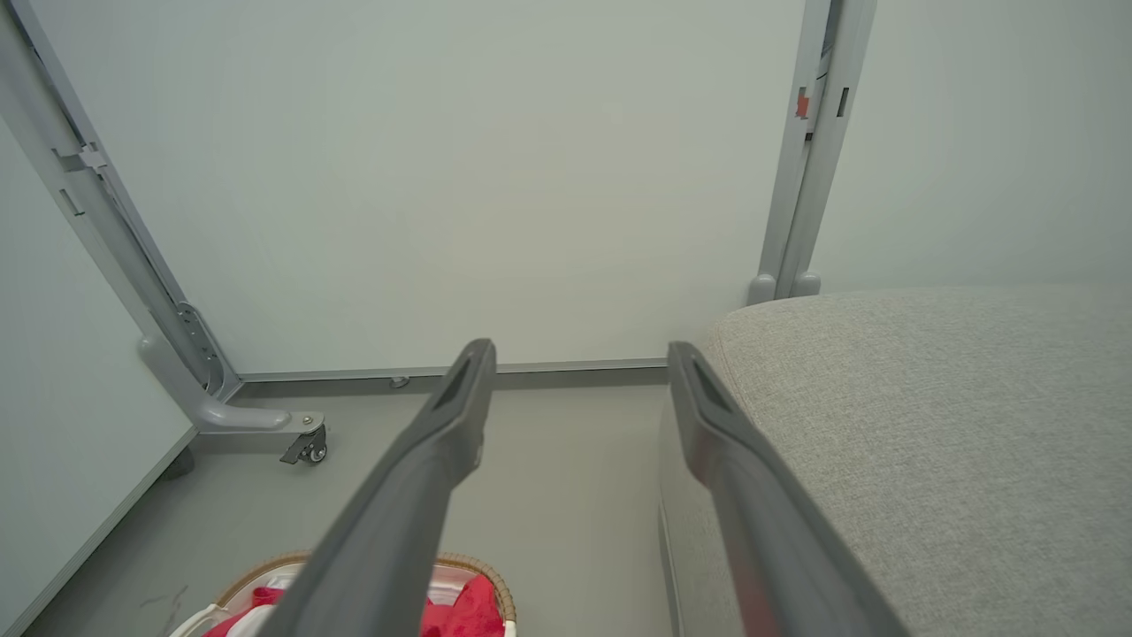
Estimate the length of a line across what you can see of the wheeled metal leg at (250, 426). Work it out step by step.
Physical size ~ 26.3 cm
Opposite edges: (161, 384), (320, 460)
Apparent size = sqrt((320 - 161)**2 + (460 - 384)**2) = 176 px
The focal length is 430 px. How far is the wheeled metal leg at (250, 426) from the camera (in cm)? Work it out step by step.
Depth = focal length * physical size / apparent size = 430 * 26.3 / 176 = 64.3 cm
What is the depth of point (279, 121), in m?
0.57
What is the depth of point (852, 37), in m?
0.52
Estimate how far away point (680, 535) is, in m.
0.37
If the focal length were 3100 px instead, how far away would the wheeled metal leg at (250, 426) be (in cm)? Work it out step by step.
Depth = focal length * physical size / apparent size = 3100 * 26.3 / 176 = 463.2 cm
